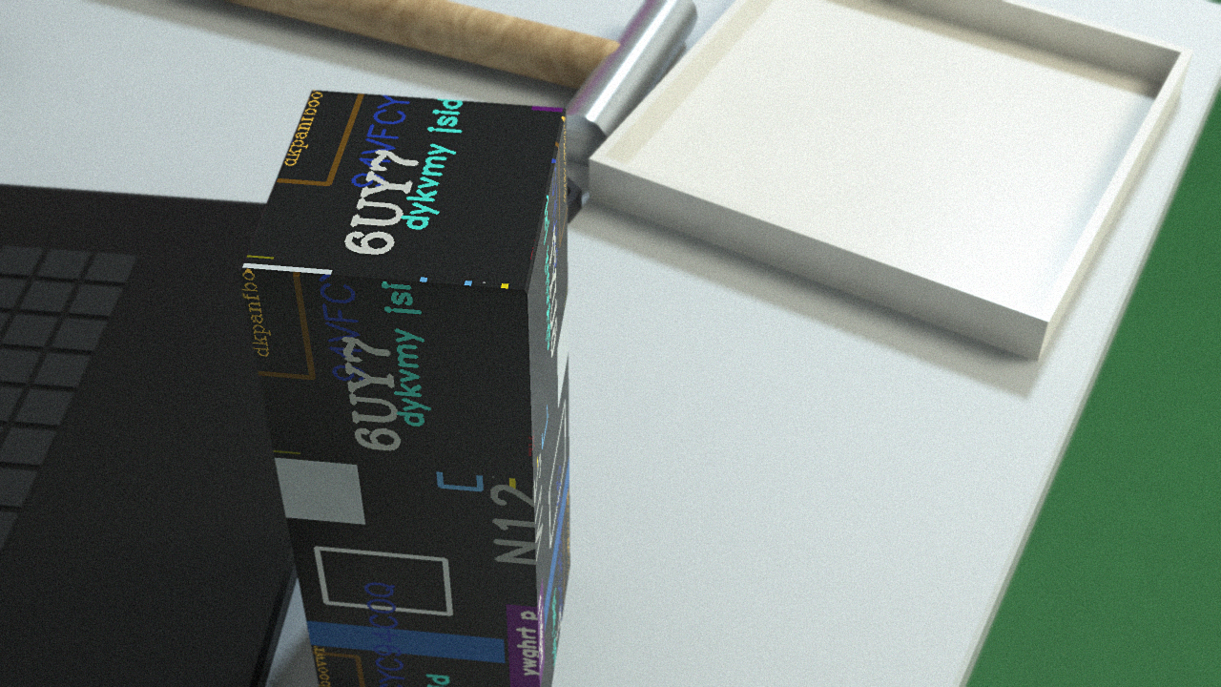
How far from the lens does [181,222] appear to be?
668 mm

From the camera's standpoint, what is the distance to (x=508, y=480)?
0.421 metres

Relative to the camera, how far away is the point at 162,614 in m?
0.529

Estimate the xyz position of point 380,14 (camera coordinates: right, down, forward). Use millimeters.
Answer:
(-107, -152, 765)

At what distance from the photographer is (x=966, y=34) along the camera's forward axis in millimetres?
789

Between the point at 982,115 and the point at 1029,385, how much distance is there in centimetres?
16.7

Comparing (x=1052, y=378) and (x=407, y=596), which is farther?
(x=1052, y=378)

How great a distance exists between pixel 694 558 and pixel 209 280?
0.737ft

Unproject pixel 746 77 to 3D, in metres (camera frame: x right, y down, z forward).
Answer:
(0.063, -0.122, 0.761)

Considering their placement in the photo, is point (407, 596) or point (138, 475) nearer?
point (407, 596)

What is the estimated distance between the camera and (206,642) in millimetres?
521

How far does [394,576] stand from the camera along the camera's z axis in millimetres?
454

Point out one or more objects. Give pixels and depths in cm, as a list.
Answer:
- box (420, 385): 40.0 cm

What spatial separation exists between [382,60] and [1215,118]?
1.699 metres

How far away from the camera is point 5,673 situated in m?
0.512

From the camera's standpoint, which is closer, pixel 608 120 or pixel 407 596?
pixel 407 596

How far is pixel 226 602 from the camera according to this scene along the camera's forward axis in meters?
0.533

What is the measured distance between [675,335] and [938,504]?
0.406ft
